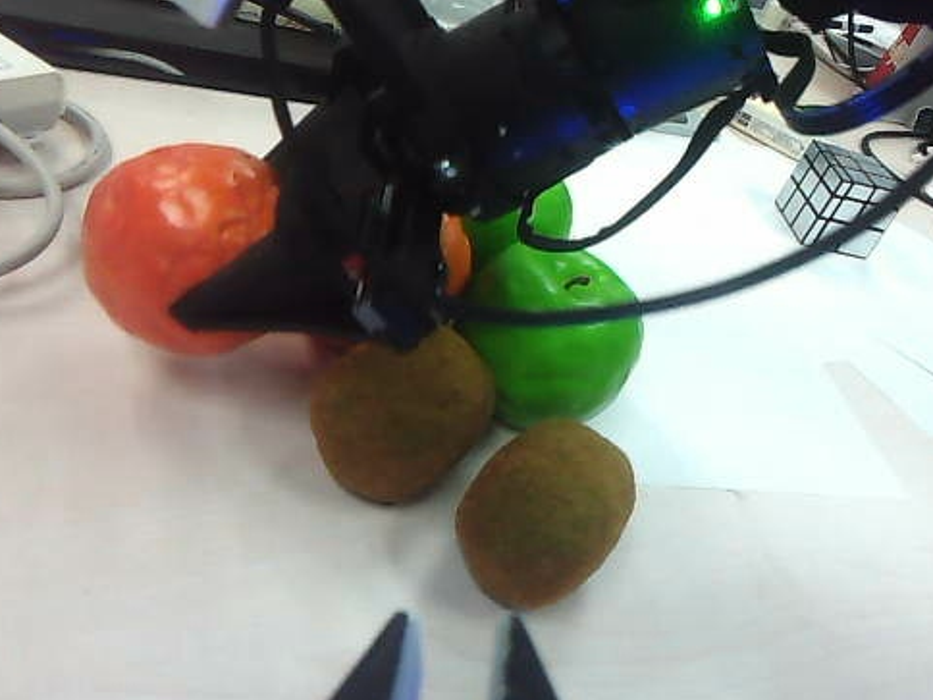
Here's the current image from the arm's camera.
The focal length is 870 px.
Operator: From fingertips to the kiwi located at 546,511, what's the distance? (Unit: meters) Leave out the unit.
Robot: 0.194
